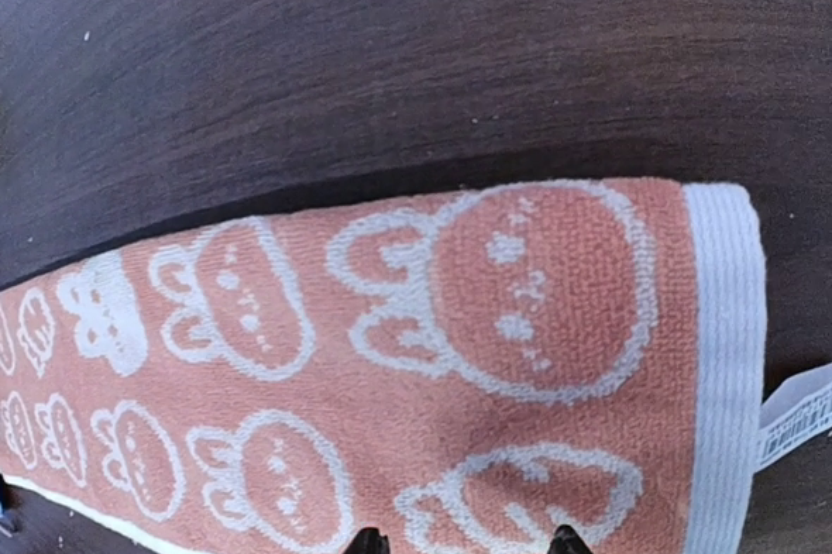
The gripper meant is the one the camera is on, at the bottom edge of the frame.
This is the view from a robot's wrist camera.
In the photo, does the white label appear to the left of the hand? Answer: No
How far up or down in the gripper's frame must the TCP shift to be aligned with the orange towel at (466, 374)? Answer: Move 29 mm up.
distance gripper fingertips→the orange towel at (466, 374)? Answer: My estimate: 39 mm.
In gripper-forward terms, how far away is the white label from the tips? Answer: Around 7 mm forward.
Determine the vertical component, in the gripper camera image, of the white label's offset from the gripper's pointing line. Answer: Jog 30 mm up.
